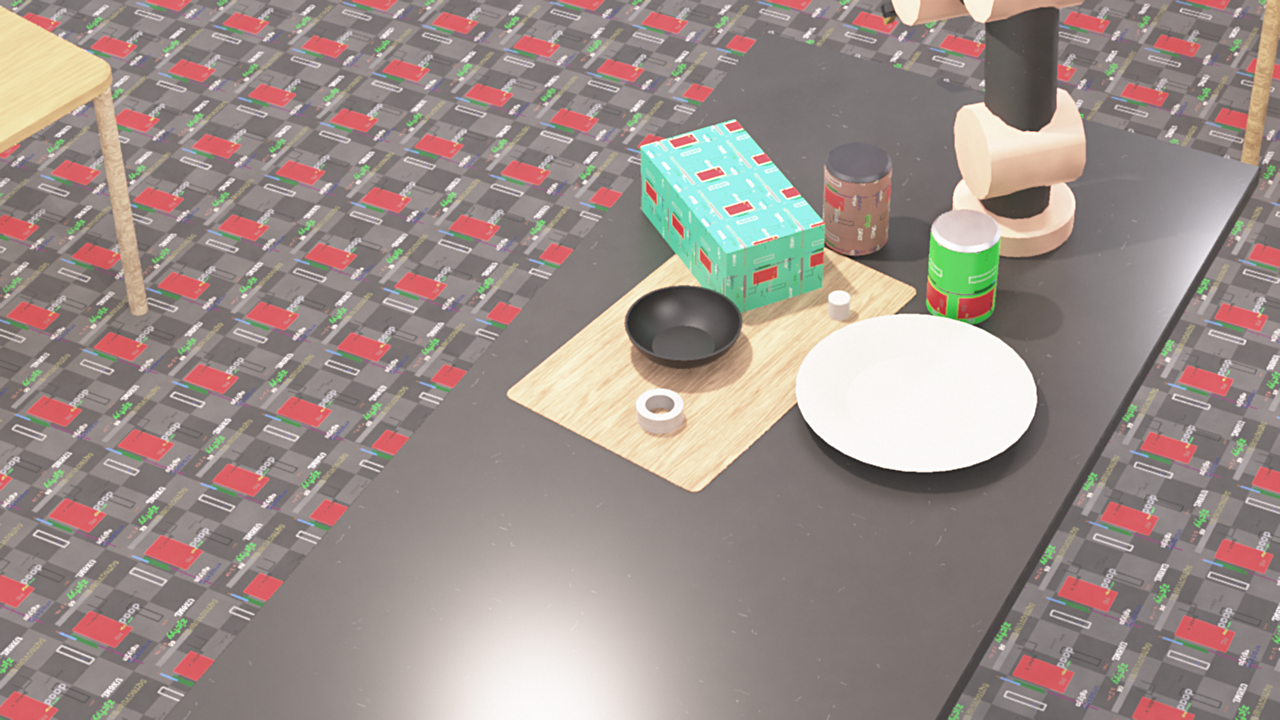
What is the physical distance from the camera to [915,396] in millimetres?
2842

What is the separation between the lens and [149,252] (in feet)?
14.568

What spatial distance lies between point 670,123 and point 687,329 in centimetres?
180.6

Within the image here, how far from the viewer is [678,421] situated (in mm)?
2811

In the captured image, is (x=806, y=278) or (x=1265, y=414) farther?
(x=1265, y=414)

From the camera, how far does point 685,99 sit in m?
4.753

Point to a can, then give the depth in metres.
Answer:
(963,266), 2.880 metres

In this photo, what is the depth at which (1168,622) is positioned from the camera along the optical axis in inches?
148.30

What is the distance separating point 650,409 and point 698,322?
145 mm

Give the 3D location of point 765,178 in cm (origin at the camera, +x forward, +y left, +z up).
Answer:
(299.4, -13.9, 20.1)

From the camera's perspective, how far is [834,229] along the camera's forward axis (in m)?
3.014

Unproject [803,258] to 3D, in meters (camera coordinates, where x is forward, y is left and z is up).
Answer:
(2.948, -0.179, 0.111)

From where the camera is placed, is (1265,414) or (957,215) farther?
(1265,414)

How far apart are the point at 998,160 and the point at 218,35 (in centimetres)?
232.6

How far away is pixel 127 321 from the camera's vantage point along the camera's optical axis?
4305 mm

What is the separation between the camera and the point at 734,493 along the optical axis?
8.993 ft

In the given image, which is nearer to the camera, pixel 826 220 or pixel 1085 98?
pixel 826 220

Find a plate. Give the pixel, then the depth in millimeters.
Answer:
(916, 392), 2847 millimeters

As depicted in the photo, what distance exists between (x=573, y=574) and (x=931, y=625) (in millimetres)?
354
